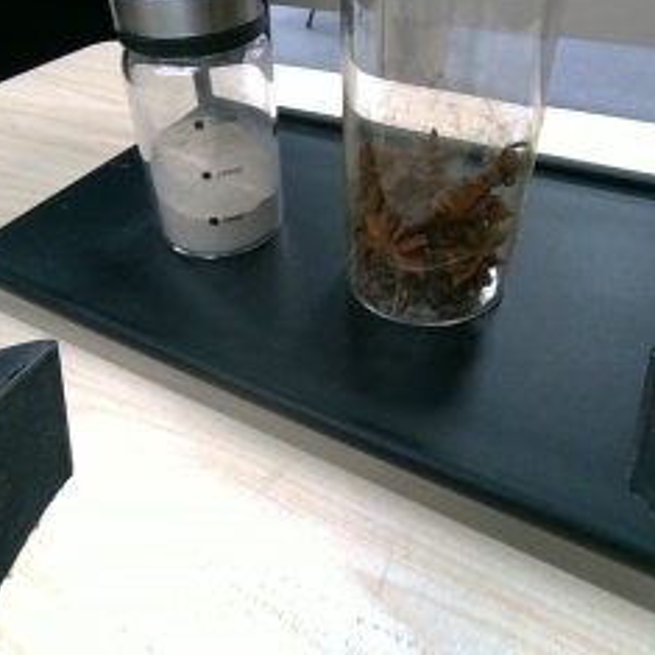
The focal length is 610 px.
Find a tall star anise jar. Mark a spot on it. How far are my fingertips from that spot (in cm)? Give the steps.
Where the fingertips would meet: pixel (337, 367), depth ≈ 11.2 cm
Tall star anise jar: pixel (447, 45), depth ≈ 16.4 cm
Forward = object depth − fingertip depth = 16.4 − 11.2 = 5.2 cm
Right of the fingertips ≈ 3.4 cm
Down from the fingertips ≈ -8.4 cm
Total distance = √(forward² + right² + down²) = √(5.2² + 3.4² + (-8.4)²) = 10.4 cm
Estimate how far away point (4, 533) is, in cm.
7.4
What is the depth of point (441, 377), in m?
0.211
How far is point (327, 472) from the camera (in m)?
0.194
